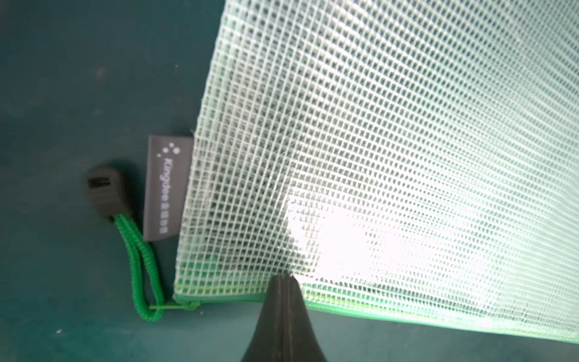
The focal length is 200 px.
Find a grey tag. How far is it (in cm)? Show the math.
Position in the image: (169, 150)
Endpoints: (164, 238), (171, 136)
Apparent size = √((171 − 164)² + (238 − 136)²) = 102 px
Actual size ≈ 3.6 cm
Distance = focal length × actual size ÷ apparent size = 200 × 3.6 ÷ 102 = 7.1 cm
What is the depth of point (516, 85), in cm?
9.4
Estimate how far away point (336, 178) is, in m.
0.09
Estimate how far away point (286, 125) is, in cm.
8.0
